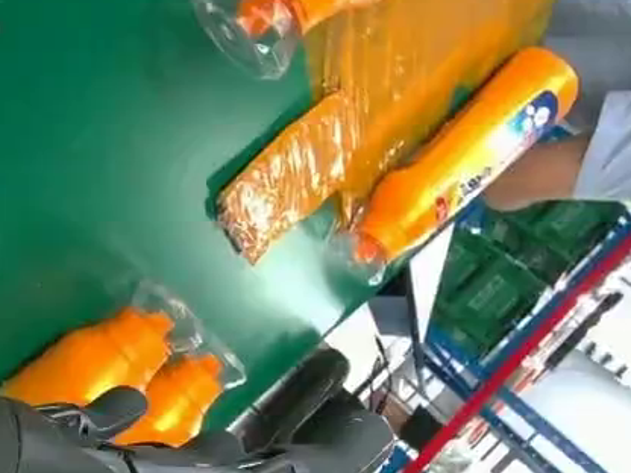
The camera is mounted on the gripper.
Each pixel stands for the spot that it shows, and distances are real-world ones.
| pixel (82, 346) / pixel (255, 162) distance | 0.177 m. |
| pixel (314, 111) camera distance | 0.489 m. |
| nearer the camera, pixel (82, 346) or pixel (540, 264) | Pixel (82, 346). |
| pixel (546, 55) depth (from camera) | 0.654 m. |
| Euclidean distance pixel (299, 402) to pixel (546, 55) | 0.486 m. |
